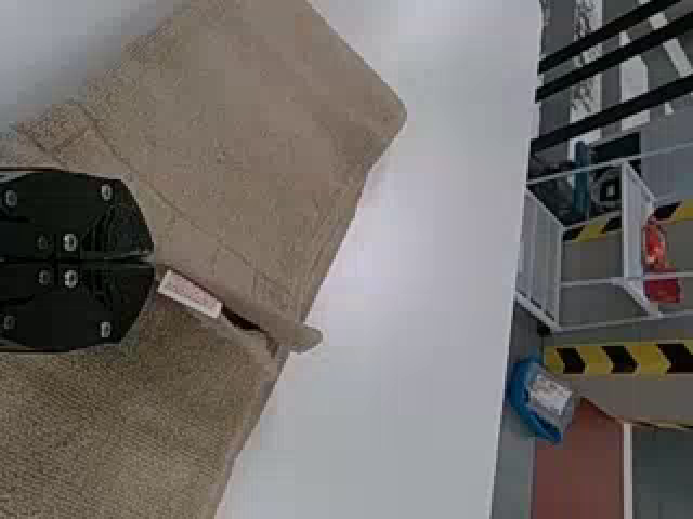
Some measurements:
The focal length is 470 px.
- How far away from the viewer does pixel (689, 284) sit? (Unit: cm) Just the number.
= 188.0
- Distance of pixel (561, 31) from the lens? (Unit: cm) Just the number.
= 314.9
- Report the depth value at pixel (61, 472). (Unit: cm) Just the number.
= 19.7
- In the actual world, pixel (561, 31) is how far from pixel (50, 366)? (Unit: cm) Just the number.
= 366.0
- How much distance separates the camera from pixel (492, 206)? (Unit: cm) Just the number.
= 51.2
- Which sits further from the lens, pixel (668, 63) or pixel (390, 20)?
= pixel (668, 63)
